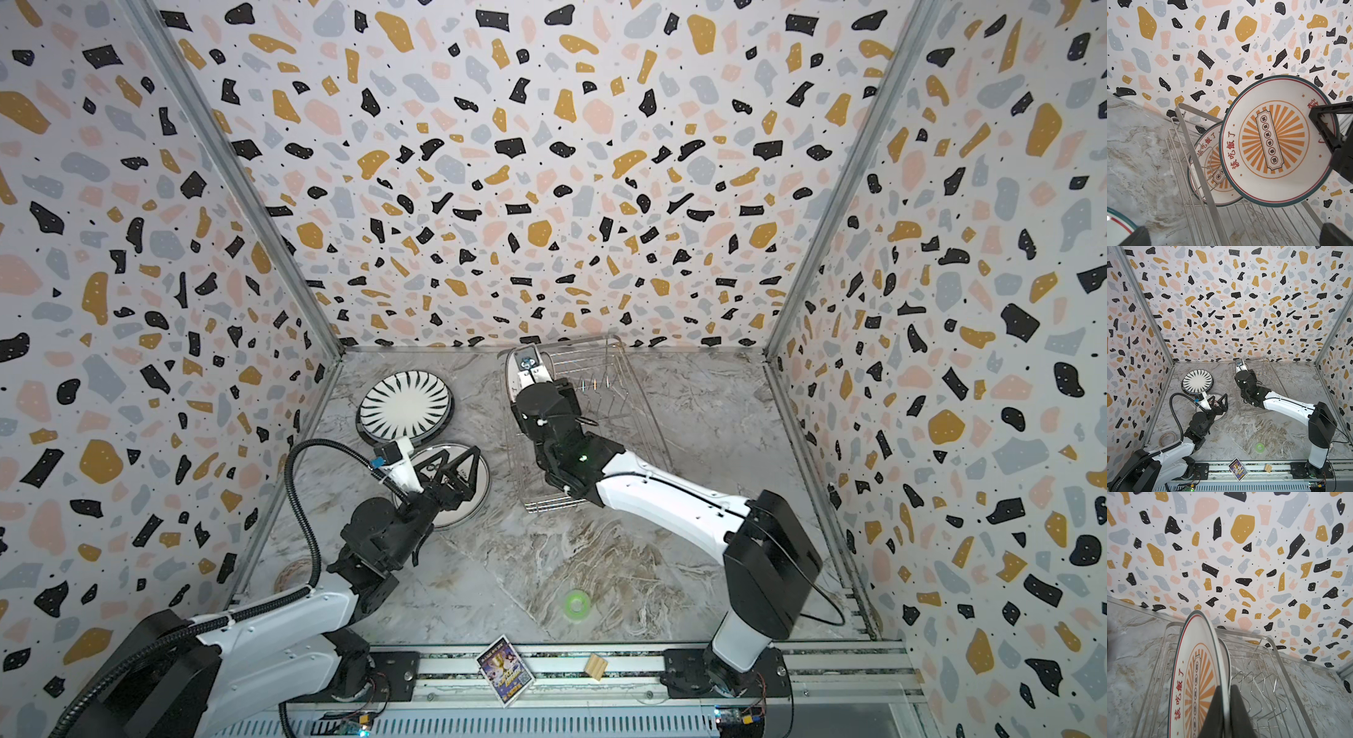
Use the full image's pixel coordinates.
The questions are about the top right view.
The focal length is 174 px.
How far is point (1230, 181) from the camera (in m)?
0.276
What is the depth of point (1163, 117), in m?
0.540
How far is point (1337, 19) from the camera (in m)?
0.559
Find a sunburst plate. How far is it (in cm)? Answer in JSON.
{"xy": [1274, 140], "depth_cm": 26.6}
